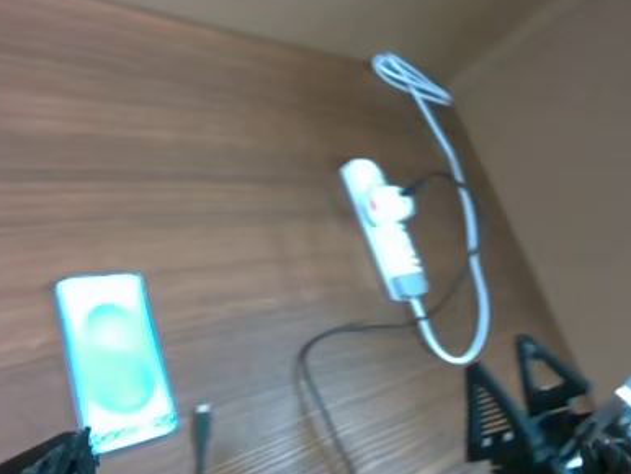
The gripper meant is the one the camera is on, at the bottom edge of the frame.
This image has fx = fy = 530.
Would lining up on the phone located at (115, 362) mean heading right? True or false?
False.
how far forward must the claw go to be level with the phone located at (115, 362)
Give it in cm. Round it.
29 cm.
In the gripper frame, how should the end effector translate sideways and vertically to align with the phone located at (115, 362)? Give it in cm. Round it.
Left: 19 cm, down: 18 cm.
